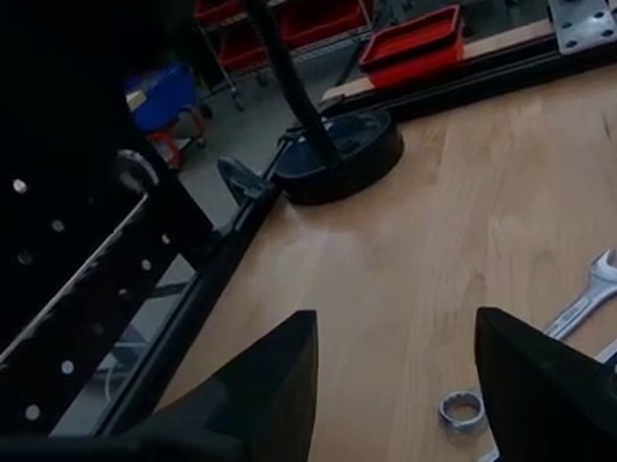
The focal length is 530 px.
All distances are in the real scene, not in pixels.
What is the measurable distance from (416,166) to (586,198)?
0.167 metres

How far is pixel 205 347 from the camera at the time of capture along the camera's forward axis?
0.392 m

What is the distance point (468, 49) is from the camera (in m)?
0.630

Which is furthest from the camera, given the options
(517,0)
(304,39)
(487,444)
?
(304,39)

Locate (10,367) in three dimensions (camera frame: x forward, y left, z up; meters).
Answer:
(0.307, 0.167, -0.077)

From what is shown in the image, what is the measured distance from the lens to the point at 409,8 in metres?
3.390

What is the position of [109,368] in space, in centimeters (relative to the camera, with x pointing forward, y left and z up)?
(37.3, 13.7, -9.6)

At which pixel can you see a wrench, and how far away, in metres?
(595,287), 0.268 metres

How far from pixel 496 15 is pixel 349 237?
119.97 inches

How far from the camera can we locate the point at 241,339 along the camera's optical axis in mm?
380

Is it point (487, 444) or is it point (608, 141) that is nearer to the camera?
point (487, 444)

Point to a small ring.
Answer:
[461, 410]

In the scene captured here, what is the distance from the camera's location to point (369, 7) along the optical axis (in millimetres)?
3361

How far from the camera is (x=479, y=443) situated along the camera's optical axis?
0.231 m

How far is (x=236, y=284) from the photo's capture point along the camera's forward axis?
0.446 m

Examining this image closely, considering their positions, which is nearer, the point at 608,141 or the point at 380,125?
the point at 608,141

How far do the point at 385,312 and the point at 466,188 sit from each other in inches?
5.28

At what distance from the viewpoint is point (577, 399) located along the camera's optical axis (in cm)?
6.6

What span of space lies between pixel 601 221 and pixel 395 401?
169mm
